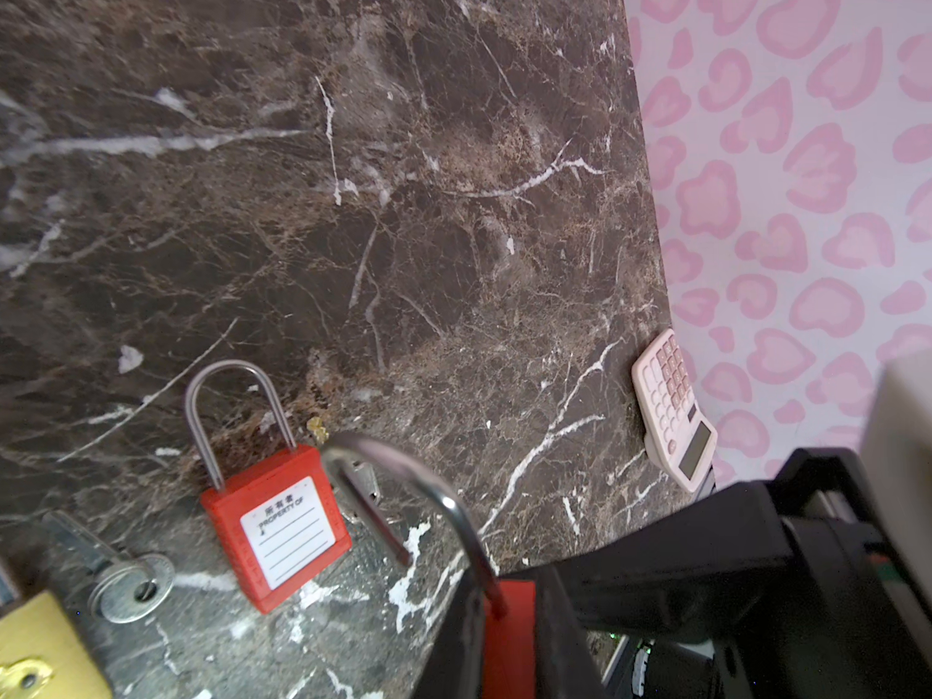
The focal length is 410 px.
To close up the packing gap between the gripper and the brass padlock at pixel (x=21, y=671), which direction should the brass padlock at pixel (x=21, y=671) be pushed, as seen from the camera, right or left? Right.
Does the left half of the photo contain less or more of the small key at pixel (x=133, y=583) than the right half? More.
